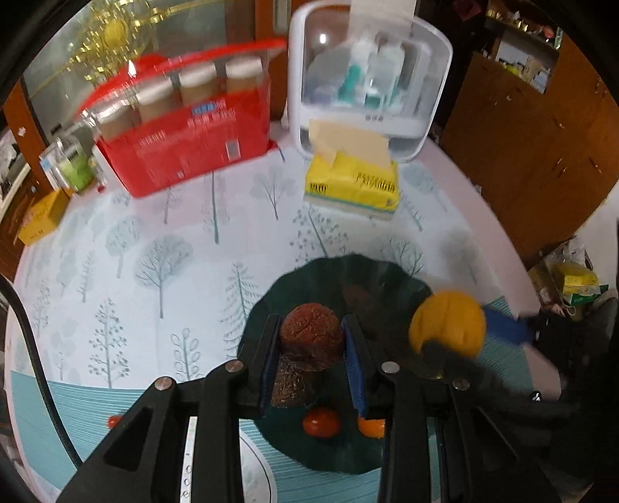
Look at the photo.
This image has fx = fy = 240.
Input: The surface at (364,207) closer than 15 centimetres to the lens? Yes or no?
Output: no
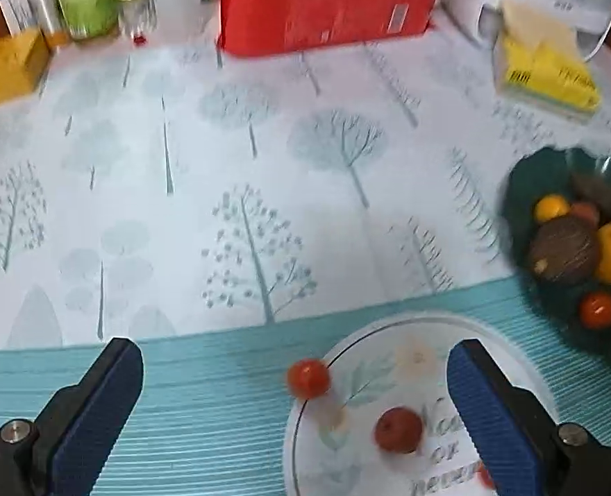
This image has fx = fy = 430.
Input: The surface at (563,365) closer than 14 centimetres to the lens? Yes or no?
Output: no
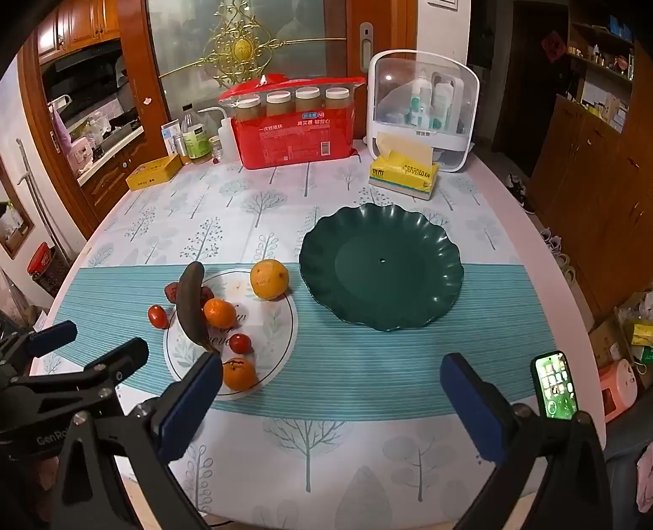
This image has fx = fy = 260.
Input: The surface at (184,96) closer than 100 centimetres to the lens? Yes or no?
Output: yes
